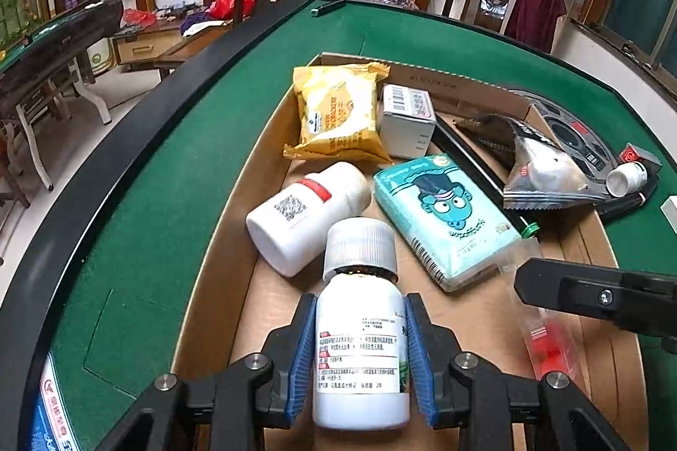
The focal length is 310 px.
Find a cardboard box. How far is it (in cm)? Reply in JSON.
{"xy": [222, 286], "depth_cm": 11.2}
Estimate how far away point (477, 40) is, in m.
0.491
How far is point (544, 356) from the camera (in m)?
0.115
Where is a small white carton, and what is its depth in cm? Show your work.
Location: (407, 118)
Edge pixels: (380, 120), (435, 123)
Apparent size = √((435 − 380)² + (123 − 120)²) = 55 px
Physical size ≈ 3.4 cm
Depth = focal length × physical size ÷ apparent size = 310 × 3.4 ÷ 55 = 19.2 cm
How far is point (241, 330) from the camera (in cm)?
12.3
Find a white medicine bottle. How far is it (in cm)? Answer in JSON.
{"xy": [360, 351], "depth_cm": 9.3}
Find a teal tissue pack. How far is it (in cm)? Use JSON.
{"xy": [445, 217], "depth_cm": 15.2}
